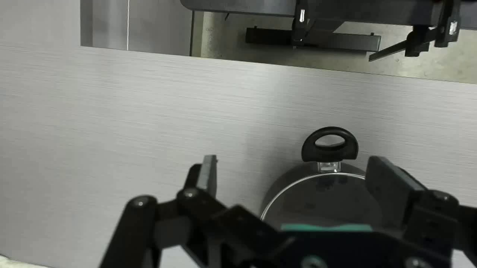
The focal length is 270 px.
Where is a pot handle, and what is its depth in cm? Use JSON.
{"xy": [333, 153], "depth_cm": 43.1}
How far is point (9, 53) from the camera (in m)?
0.59
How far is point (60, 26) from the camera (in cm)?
56.1
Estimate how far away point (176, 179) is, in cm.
57.9
